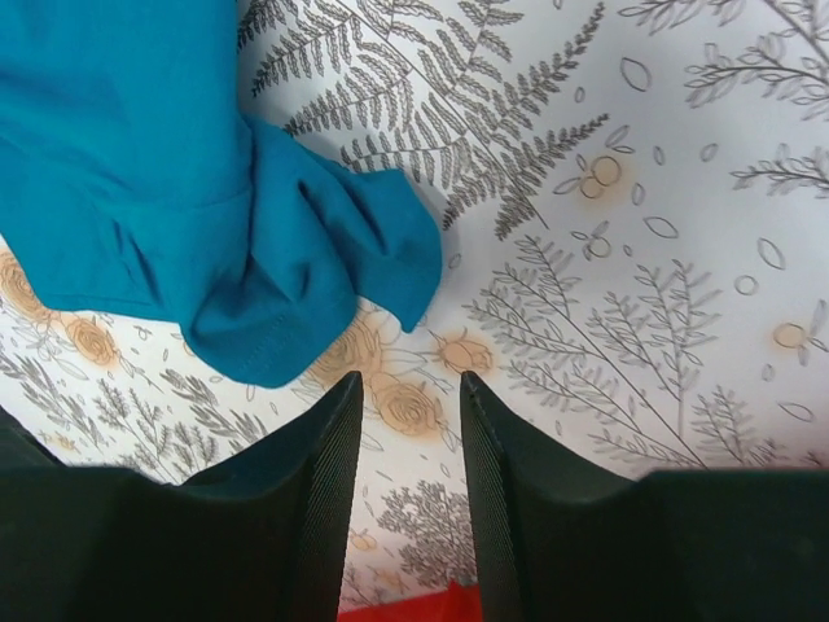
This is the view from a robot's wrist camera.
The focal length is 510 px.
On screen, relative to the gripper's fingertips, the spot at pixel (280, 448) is lower.
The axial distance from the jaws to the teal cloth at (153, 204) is 41 millimeters.
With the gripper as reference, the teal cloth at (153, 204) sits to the left.
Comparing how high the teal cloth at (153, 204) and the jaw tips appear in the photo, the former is higher.
